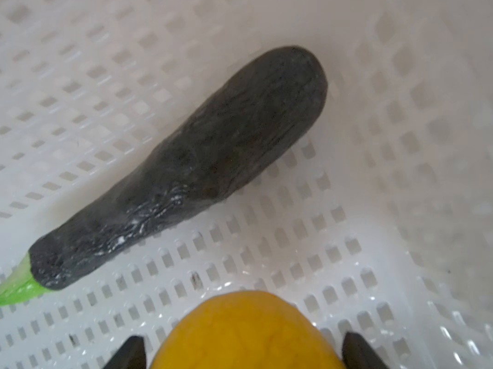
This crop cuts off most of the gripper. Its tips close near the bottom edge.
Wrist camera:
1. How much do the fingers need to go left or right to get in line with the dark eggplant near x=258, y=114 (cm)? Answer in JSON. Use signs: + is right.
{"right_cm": 0.7}
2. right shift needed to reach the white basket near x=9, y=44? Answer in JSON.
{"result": false}
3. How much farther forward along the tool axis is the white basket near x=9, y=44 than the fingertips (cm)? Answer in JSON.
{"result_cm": 2.6}
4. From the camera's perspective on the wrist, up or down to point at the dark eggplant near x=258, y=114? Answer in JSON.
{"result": "up"}
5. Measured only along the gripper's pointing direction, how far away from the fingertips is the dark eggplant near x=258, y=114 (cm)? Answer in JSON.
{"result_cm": 5.1}
